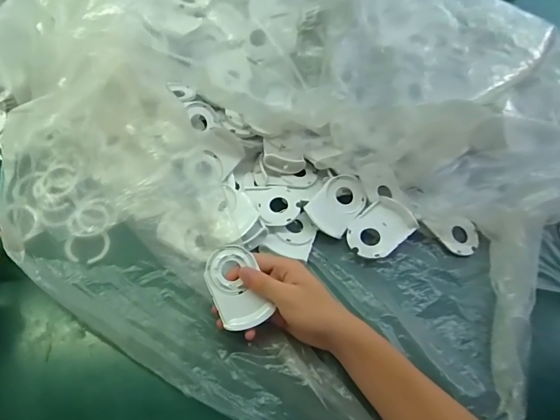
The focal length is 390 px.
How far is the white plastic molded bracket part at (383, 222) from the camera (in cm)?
46.5
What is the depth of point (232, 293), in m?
0.394
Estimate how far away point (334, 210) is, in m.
0.479
